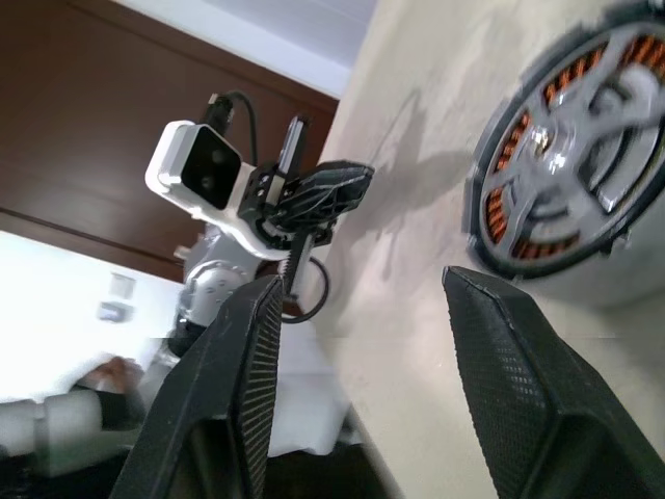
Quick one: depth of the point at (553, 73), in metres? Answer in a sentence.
Along the camera's viewing axis, the point at (553, 73) is 0.147 m out.
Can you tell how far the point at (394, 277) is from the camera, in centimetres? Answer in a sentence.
The camera sees the point at (394, 277) at a depth of 28.1 cm.
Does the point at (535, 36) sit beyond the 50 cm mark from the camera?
No.
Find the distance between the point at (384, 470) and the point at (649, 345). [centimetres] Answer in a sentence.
Going straight from the point at (384, 470) to the point at (649, 345) covers 15.8 cm.
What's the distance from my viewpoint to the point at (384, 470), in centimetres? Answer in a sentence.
The estimated depth of the point at (384, 470) from the camera is 22.3 cm.
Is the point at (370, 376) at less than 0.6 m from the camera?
Yes.
